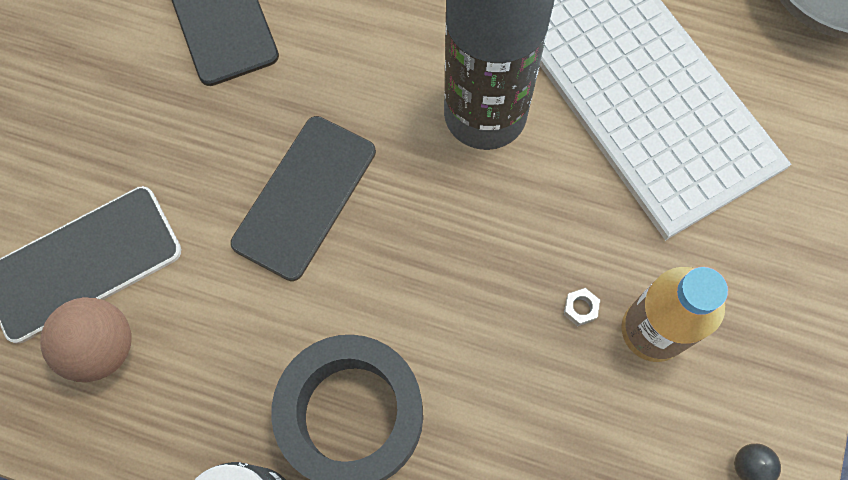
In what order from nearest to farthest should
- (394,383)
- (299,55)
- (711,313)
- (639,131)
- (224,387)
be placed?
(711,313)
(394,383)
(224,387)
(639,131)
(299,55)

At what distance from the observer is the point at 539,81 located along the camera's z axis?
74.3cm

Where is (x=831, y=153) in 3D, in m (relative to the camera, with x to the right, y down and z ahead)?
(0.361, -0.077, 0.716)

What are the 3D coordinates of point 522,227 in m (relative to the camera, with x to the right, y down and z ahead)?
(0.085, -0.011, 0.699)

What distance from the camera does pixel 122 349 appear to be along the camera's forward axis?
632mm

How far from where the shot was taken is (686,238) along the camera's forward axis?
0.694 meters

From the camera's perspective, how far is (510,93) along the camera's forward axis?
628 mm

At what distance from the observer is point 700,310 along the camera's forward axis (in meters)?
0.540

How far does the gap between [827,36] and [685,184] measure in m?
0.217

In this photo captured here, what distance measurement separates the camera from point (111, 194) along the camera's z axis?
2.344ft

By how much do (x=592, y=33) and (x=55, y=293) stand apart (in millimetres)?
522

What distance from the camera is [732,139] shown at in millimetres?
703

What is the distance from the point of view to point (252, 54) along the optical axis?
2.450 ft

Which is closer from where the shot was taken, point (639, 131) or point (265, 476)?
point (265, 476)

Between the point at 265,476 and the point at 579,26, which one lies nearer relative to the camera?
the point at 265,476

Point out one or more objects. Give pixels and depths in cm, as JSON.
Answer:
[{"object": "phone", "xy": [84, 261], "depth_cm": 68.7}, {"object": "nut", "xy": [588, 299], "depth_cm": 66.9}]

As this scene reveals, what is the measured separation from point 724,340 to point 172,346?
17.98 inches
